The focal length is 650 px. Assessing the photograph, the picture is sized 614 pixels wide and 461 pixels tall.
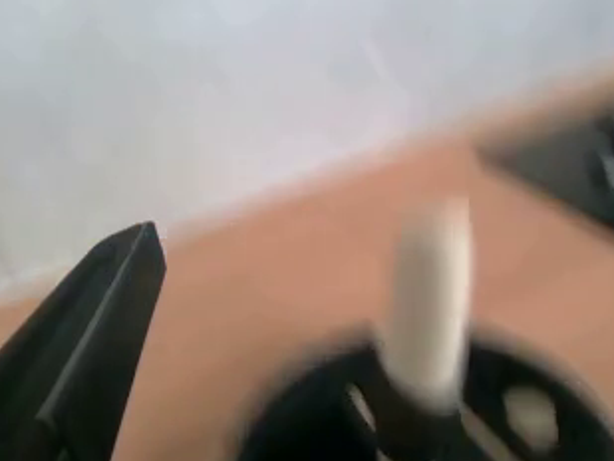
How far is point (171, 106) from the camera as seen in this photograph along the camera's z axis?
25.22 inches

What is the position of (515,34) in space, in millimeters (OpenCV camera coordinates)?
(267, -249, 821)

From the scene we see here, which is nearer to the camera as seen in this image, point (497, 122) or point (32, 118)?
point (32, 118)

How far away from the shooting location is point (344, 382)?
0.236 m

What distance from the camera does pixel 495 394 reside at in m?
0.228

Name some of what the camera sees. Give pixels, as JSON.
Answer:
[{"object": "utensil", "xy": [422, 332]}]

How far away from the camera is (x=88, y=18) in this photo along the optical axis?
56.6 cm

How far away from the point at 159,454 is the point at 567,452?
326mm

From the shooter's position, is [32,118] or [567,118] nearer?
[32,118]

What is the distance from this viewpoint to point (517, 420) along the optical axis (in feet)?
0.716

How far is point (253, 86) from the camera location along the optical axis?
674 millimetres

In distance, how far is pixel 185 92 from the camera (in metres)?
0.640

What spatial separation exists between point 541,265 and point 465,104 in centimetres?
31.8

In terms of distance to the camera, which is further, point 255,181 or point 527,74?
point 527,74

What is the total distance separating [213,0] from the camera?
608 mm

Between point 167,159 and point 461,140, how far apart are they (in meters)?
0.364

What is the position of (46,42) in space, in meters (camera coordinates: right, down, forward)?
(-0.213, -0.154, 0.560)

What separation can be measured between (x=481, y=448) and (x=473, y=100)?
2.295 ft
